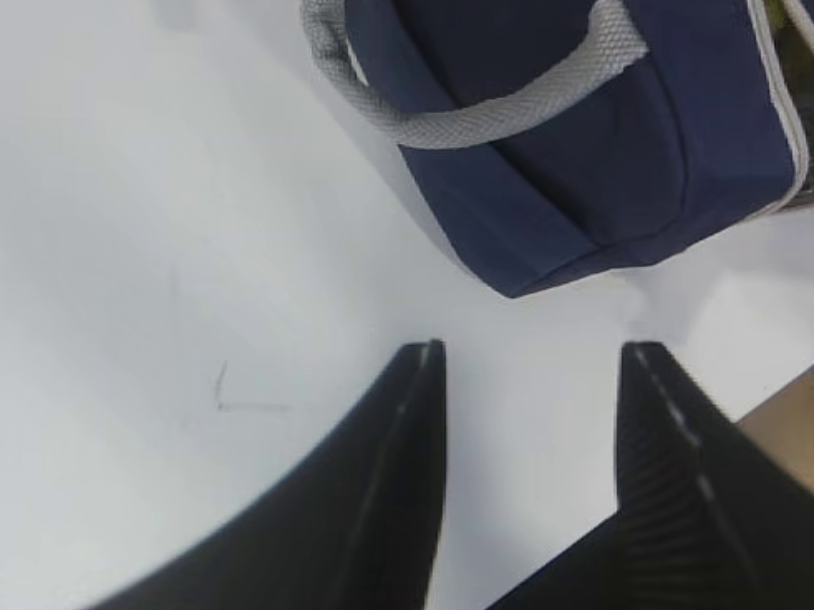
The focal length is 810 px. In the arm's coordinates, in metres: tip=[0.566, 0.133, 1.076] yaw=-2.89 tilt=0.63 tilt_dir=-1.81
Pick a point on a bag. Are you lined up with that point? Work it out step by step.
Bag: pixel (630, 35)
Spot straight below the gripper: (328, 363)
Error right in the picture ≈ 0.053 m
Error up in the picture ≈ 0.094 m
Picture right, in the arm's axes = (cos(yaw), sin(yaw)) = (cos(-2.89), sin(-2.89)) = (-0.969, -0.249)
Picture up, in the arm's axes = (-sin(yaw), cos(yaw)) = (0.249, -0.969)
Move = error right · picture right + error up · picture up = 0.053 · (-0.969, -0.249) + 0.094 · (0.249, -0.969) = (-0.028, -0.104) m
Target = tip + move = (0.566, 0.133) + (-0.028, -0.104) = (0.538, 0.029) m
Length of the move = √((-0.028)² + (-0.104)²) = 0.108 m
Lined up (within 0.02 m)? 0.108 ≥ 0.02, so no
